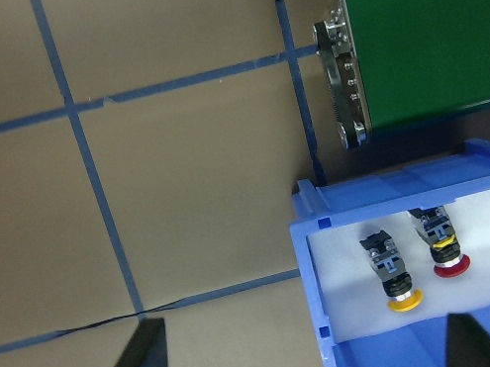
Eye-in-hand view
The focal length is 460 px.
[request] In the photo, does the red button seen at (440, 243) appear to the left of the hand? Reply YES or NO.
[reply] NO.
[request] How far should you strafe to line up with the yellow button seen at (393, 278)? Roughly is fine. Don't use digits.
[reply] Right by eleven centimetres.
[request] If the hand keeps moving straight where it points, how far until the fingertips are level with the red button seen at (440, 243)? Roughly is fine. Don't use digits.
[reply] Thirty centimetres.
